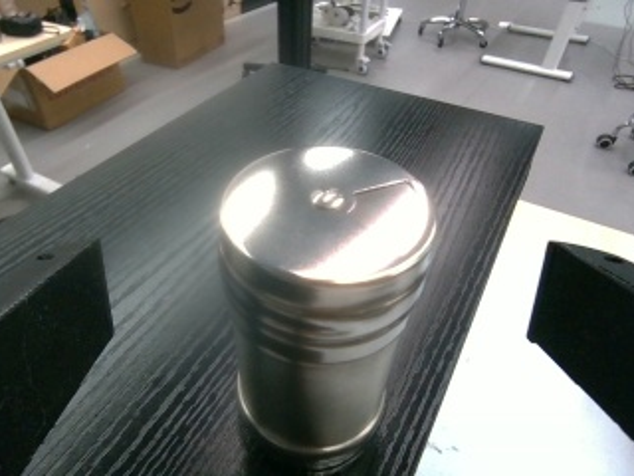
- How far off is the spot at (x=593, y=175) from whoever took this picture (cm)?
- 183.3cm
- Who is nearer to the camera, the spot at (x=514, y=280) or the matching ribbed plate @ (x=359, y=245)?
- no matching ribbed plate in this image
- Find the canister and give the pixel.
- (x=327, y=298)
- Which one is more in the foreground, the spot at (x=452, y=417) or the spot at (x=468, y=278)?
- the spot at (x=468, y=278)
